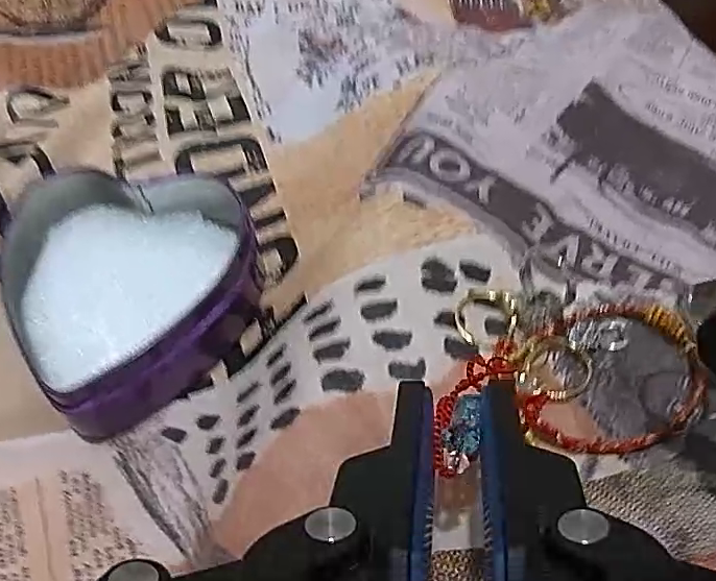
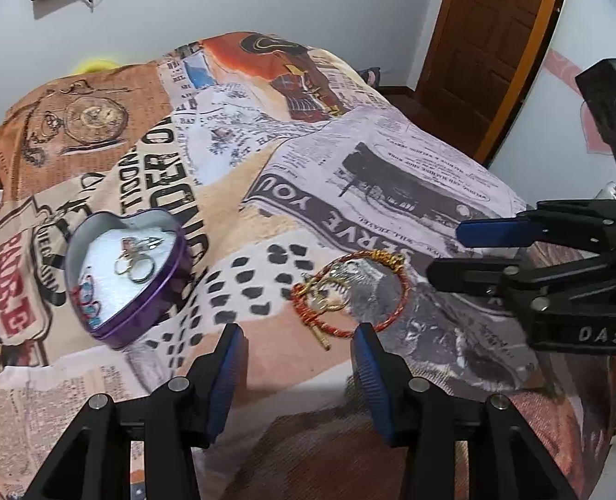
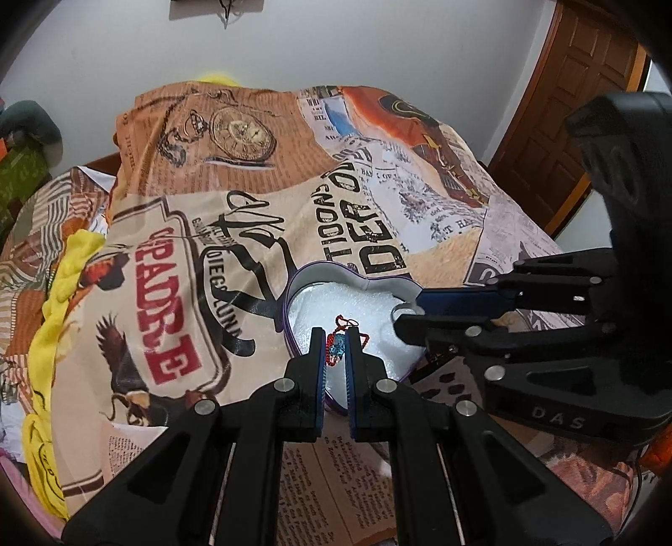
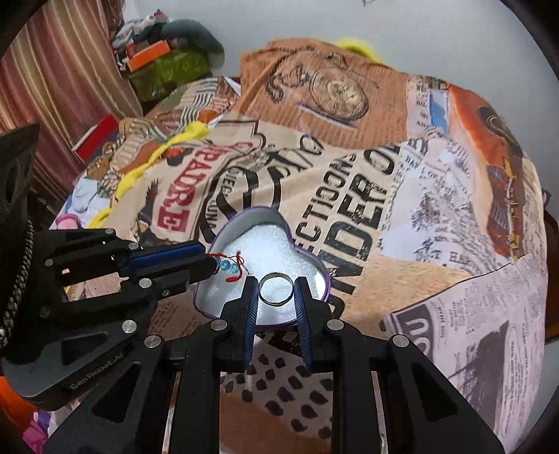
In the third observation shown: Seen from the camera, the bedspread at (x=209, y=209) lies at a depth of 31 cm.
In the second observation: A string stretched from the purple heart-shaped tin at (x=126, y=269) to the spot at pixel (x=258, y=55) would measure 57 cm.
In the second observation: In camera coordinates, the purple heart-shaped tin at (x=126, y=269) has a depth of 17 cm.
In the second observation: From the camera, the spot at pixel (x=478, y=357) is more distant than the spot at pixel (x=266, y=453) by 3 cm.
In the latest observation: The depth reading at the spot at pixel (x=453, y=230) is 15 cm.
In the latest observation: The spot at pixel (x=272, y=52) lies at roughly 36 cm from the camera.
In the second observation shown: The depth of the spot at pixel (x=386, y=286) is 16 cm.
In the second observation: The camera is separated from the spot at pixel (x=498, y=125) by 89 cm.
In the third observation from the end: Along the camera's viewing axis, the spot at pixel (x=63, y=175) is 30 cm out.
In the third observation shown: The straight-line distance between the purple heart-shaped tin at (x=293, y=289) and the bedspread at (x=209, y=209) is 23 cm.
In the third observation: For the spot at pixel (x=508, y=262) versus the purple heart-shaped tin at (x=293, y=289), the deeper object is the spot at pixel (x=508, y=262).
